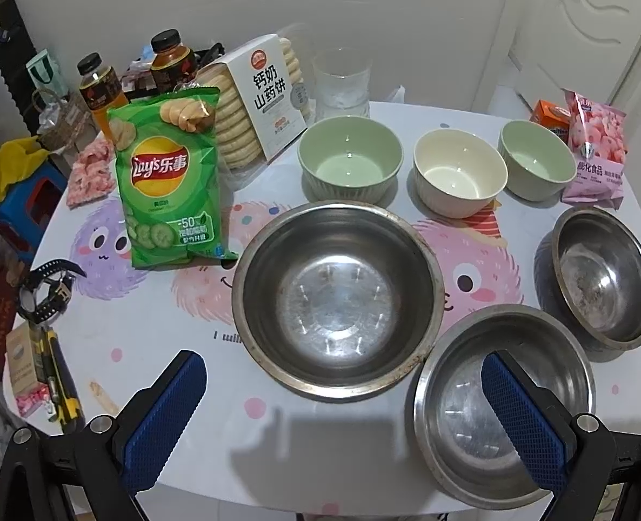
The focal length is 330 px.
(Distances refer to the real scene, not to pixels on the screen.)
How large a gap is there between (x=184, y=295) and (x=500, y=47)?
1116 mm

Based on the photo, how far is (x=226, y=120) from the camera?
0.351 metres

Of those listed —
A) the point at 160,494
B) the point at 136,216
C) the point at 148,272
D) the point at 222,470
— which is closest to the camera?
the point at 222,470

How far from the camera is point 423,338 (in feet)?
0.840

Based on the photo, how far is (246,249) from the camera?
30.3 cm

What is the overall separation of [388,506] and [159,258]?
0.336 metres

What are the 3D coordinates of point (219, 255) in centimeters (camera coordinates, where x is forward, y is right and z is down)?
(33.5, -10.5, -0.5)

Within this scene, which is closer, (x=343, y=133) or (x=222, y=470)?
(x=222, y=470)

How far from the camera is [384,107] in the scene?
46.8 centimetres

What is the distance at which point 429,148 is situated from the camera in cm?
37.3

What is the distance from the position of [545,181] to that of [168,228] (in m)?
0.422

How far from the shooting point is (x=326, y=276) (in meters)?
0.342

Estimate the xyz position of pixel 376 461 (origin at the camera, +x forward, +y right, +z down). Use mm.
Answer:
(256, 47, 180)

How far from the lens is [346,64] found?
366mm

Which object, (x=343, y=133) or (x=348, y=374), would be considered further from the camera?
(x=343, y=133)

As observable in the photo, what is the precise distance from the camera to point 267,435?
0.272 meters

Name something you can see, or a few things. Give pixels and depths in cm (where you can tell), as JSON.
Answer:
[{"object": "green chip bag", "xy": [171, 185], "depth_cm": 30.2}, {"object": "green bowl", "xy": [350, 158], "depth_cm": 41.2}, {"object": "biscuit pack", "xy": [257, 104], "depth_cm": 36.0}, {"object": "glass", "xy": [344, 85]}, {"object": "cartoon-print table", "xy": [154, 342], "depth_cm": 31.6}, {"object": "cream bowl", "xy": [460, 180], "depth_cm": 39.2}]

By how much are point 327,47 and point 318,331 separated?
37.23 inches
